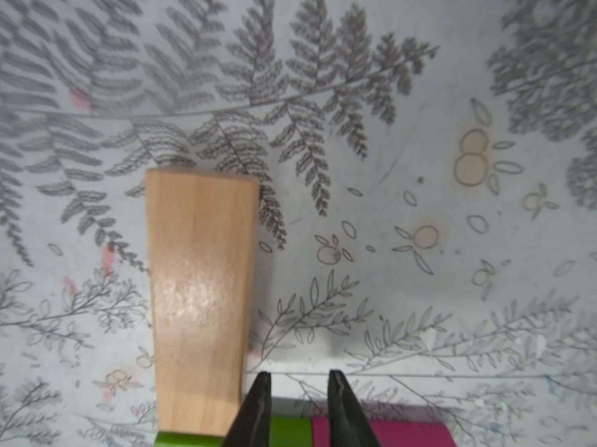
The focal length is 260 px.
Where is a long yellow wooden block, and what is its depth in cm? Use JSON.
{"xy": [201, 206], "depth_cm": 7.2}
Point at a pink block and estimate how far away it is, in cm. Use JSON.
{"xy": [418, 445], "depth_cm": 10.8}
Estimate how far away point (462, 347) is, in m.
0.106
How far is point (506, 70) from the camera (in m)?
0.077
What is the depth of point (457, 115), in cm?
8.1
